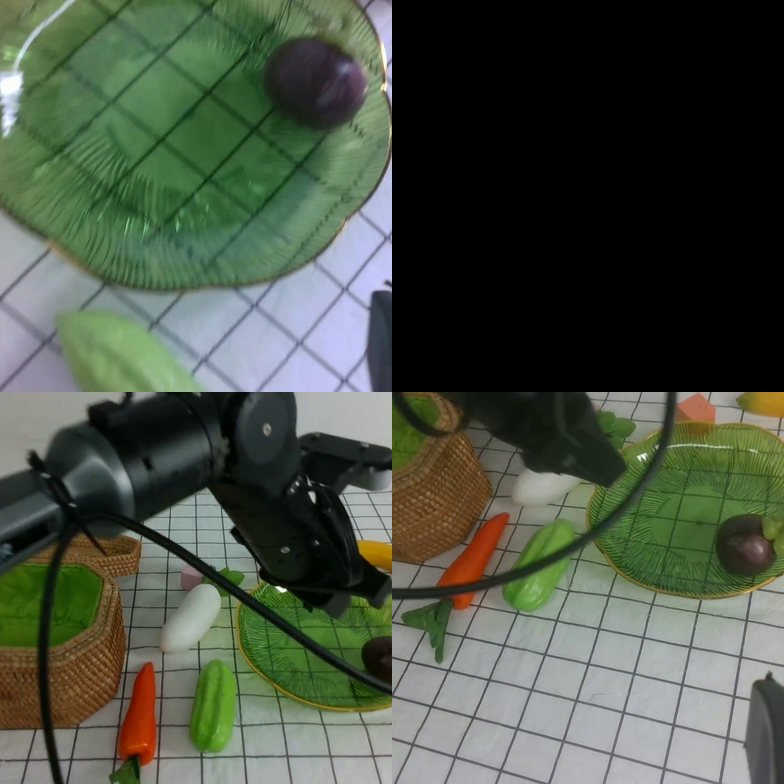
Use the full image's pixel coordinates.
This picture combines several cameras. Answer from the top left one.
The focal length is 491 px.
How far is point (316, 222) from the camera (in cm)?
31.2
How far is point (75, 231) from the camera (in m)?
0.300
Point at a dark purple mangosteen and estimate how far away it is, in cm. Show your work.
Pixel: (315, 82)
Edges: (275, 50), (356, 112)
Span in the image = √((356 − 275)² + (112 − 50)²) = 102 px
True span ≈ 6.5 cm
Depth = focal length × true span ÷ span in the image = 491 × 6.5 ÷ 102 = 31.3 cm
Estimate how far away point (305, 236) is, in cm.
31.0
